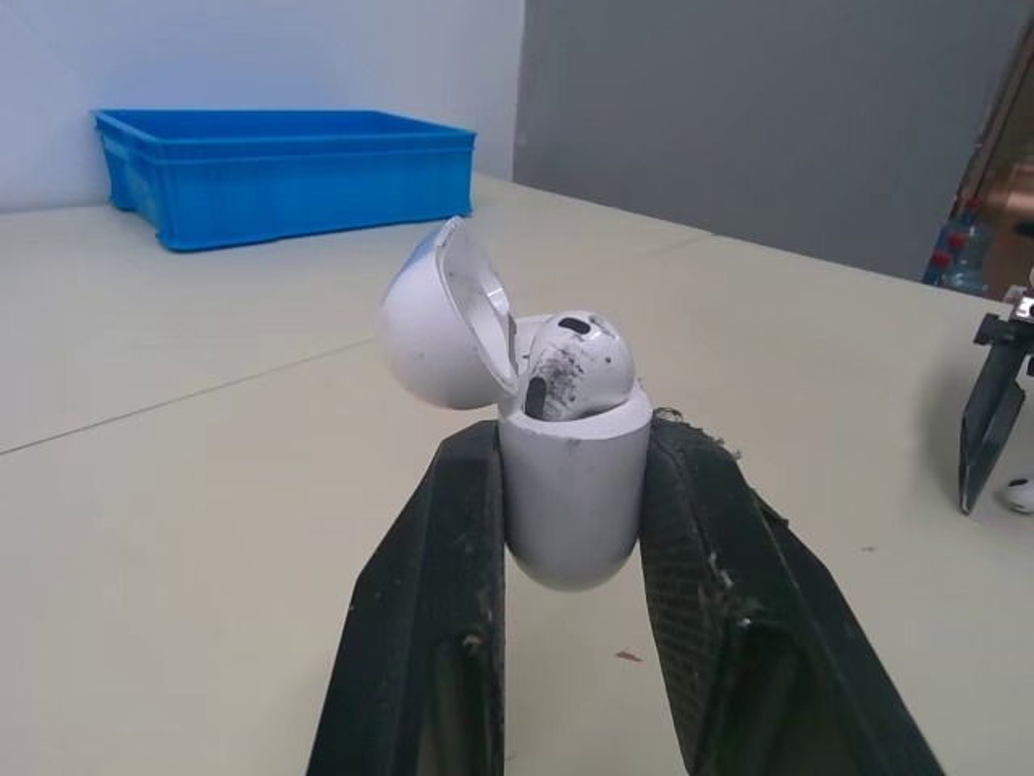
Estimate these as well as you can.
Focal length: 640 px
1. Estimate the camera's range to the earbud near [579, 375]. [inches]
3.1 in or so.
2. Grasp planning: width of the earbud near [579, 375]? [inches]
roughly 0.5 in
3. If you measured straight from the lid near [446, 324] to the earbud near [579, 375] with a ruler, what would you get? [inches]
I get 0.7 in.
